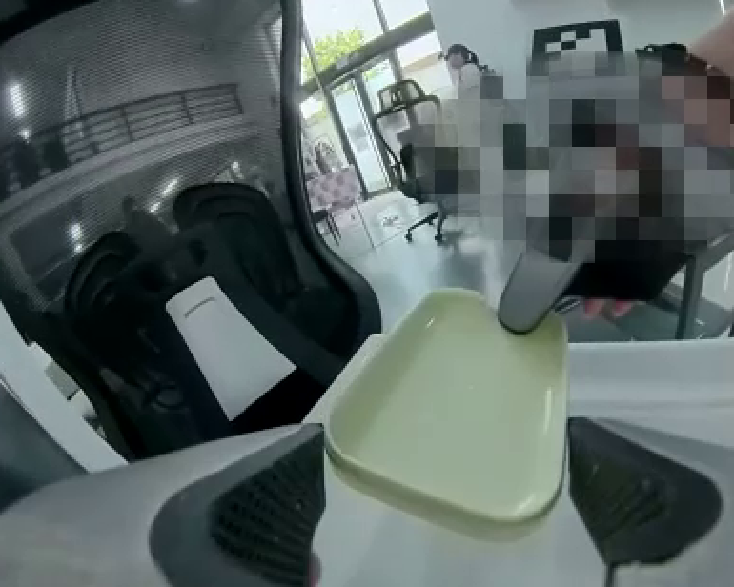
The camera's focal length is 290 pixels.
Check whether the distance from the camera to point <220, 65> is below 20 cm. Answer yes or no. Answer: no
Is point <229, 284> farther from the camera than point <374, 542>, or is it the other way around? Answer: point <229, 284>
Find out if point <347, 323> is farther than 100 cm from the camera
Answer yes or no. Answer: no
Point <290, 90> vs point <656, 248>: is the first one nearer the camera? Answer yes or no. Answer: no
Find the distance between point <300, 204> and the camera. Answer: 42.3 cm
